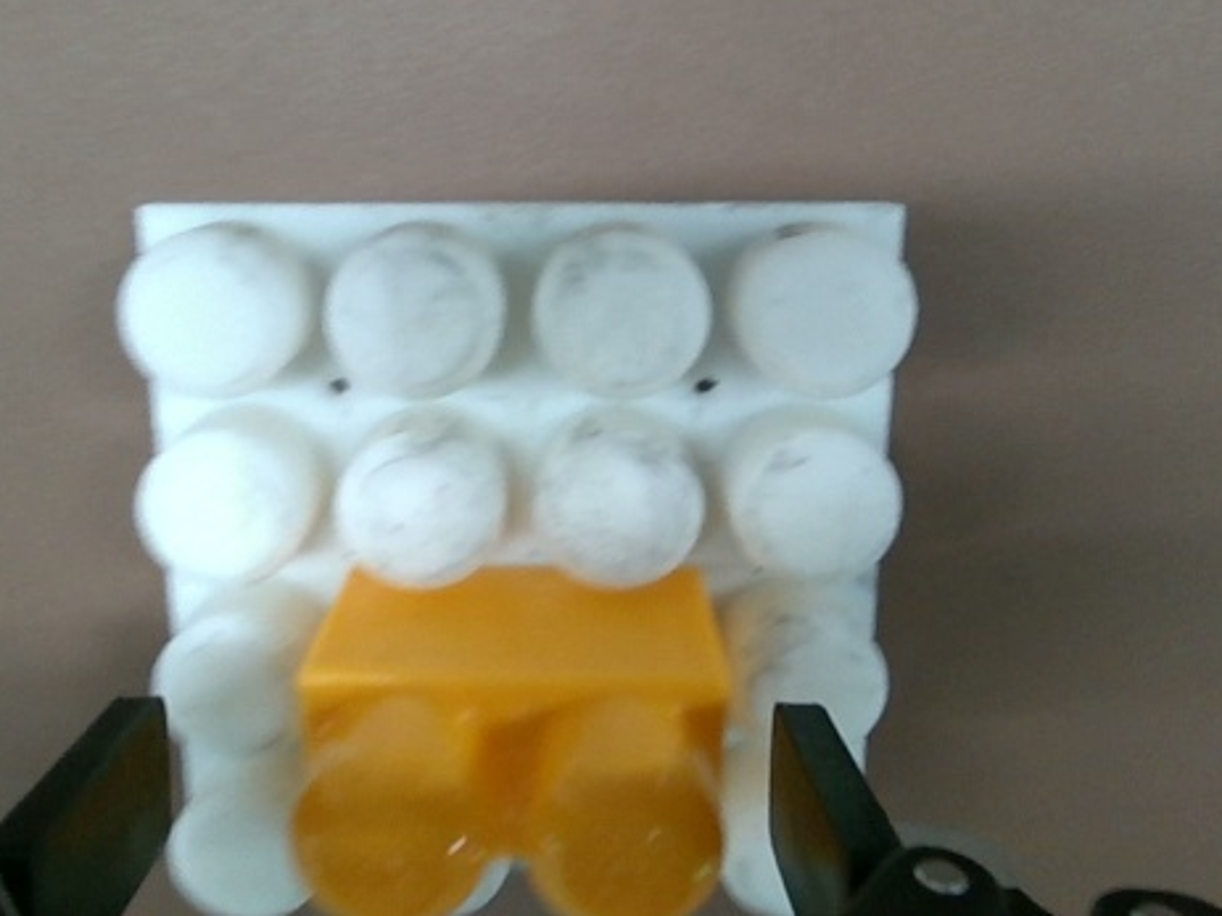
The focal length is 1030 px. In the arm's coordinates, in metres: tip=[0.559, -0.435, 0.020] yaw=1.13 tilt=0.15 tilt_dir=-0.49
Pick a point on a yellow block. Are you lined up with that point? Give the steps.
Yellow block: at (526, 716)
Spot straight below the gripper: (474, 725)
Gap right in the picture: about 0.009 m
Gap up in the picture: about 0.013 m
Picture right, in the arm's axes = (cos(yaw), sin(yaw)) = (cos(1.13), sin(1.13)) = (0.427, 0.904)
Picture up, in the arm's axes = (-sin(yaw), cos(yaw)) = (-0.904, 0.427)
Move = gap right * picture right + gap up * picture up = 0.009 * (0.427, 0.904) + 0.013 * (-0.904, 0.427) = (-0.008, 0.014) m
New position = tip + move = (0.559, -0.435) + (-0.008, 0.014) = (0.551, -0.421) m
Distance to move = sqrt((-0.008)^2 + 0.014^2) = 0.016 m
Lined up (within 0.02 m)? 0.016 < 0.02, so yes
